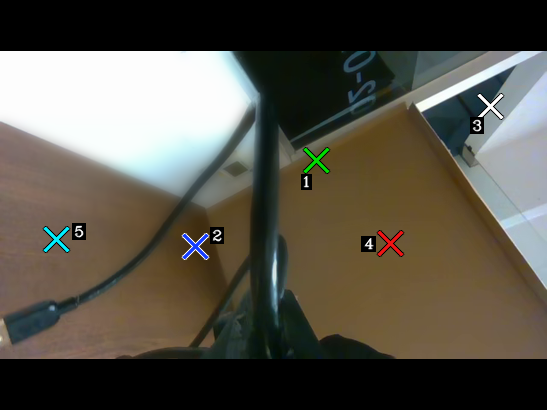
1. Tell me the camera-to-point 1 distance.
roughly 964 millimeters
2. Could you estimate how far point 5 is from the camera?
roughly 480 millimeters
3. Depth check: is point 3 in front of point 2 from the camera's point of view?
no
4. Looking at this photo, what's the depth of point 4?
roughly 796 millimeters
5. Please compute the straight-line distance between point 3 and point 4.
roughly 1121 millimeters
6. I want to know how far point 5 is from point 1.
roughly 747 millimeters
